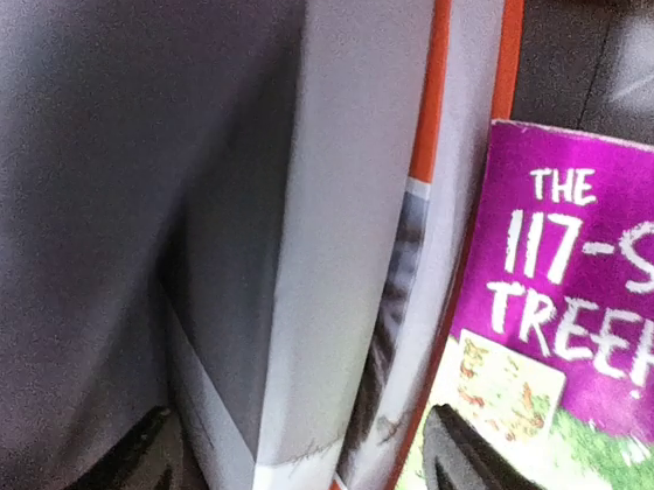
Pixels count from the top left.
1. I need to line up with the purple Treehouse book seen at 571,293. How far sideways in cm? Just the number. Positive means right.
6.3
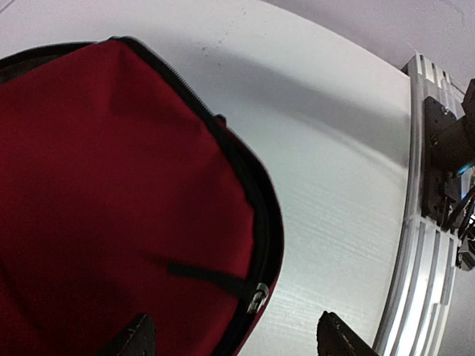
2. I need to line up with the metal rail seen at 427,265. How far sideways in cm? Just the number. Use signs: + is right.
21.4
